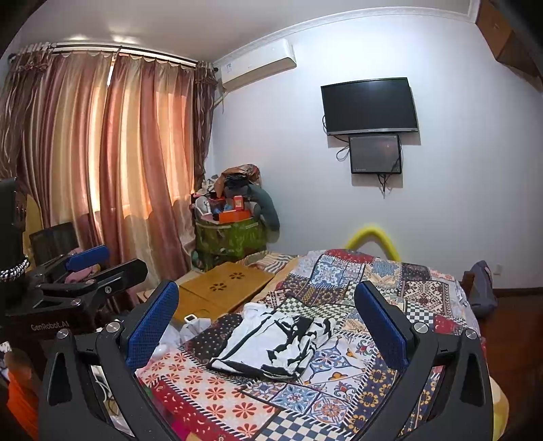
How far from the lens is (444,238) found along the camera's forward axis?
1.168 meters

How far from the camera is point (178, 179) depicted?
1.904 metres

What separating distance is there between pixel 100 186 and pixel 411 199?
2428mm

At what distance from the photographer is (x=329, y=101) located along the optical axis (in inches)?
55.30

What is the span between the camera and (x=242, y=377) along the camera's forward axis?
0.354 metres

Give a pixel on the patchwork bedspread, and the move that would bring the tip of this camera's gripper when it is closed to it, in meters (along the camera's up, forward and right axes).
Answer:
(217,397), offset (-0.278, 0.150, -0.089)

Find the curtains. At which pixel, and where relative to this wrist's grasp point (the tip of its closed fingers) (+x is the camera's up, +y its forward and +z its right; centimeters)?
(118, 163), offset (54.0, 121.9, -119.1)

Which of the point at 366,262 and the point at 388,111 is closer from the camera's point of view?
the point at 366,262

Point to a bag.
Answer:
(481, 288)

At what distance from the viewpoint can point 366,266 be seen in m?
0.856

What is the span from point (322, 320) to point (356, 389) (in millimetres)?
243

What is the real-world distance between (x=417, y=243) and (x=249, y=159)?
5.658ft

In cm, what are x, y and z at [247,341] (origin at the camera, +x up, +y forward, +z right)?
(-30.1, 48.5, -4.8)

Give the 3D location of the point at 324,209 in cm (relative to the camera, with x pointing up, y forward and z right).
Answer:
(13.0, 172.0, 49.3)

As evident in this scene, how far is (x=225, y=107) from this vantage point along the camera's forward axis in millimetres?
2084

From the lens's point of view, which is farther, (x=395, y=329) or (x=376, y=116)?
(x=376, y=116)

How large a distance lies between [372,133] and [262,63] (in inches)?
46.94

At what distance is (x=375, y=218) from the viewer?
148.1cm

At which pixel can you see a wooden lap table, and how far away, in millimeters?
(223, 285), 945 millimeters

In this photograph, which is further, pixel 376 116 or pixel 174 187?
pixel 174 187

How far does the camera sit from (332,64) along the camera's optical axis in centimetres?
133.9
